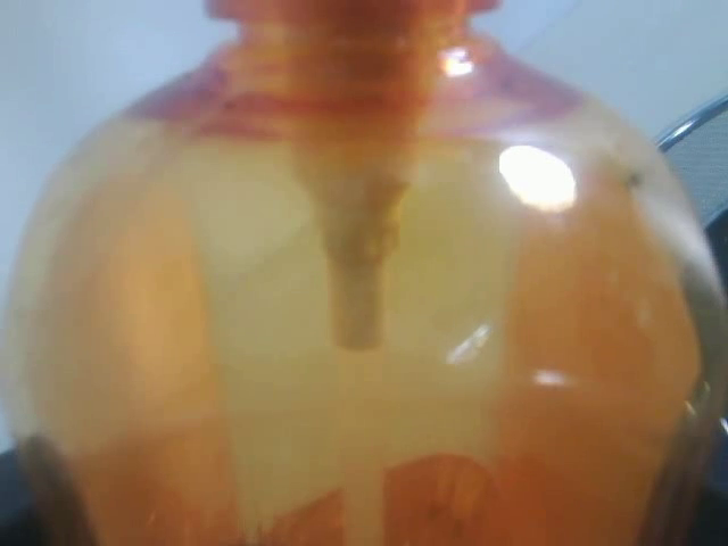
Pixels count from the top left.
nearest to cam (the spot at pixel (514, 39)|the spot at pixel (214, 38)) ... spot at pixel (214, 38)
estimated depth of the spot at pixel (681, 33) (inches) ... 17.6
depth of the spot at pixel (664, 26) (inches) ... 18.5
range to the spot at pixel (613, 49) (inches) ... 19.0
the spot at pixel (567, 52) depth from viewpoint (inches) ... 20.4
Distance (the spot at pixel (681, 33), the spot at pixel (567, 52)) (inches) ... 3.8
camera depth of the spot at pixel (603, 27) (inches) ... 20.6
